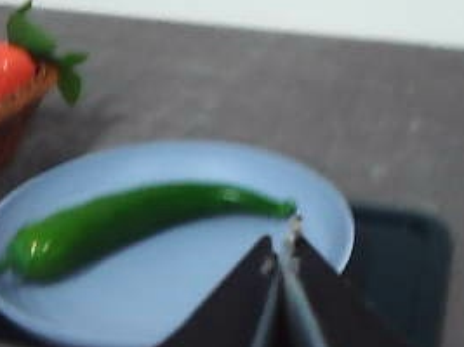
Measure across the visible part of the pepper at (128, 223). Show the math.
True size ≈ 14.5 cm
Edges: (3, 257), (253, 191)
Size in the image = √((253 - 3)² + (257 - 191)²) = 259 px
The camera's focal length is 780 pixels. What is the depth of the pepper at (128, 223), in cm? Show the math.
Depth = focal length · true size / size in the image = 780 · 14.5 / 259 = 43.7 cm
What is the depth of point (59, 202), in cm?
45.6
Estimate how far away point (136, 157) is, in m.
0.493
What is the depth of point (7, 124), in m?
0.502
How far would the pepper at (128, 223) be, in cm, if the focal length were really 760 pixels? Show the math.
Depth = focal length · true size / size in the image = 760 · 14.5 / 259 = 42.5 cm
